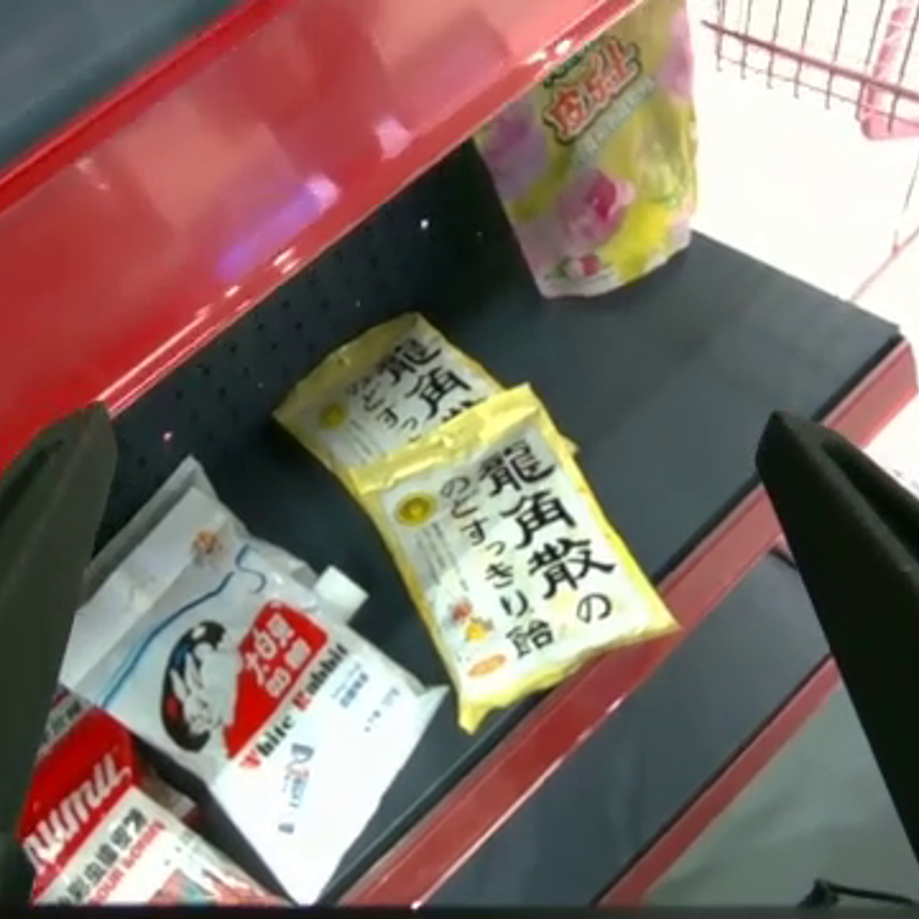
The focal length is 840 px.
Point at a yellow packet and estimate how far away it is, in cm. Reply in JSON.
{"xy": [529, 590], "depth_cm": 49.0}
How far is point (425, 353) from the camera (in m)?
0.61
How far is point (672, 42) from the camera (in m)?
0.55
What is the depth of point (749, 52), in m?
0.59
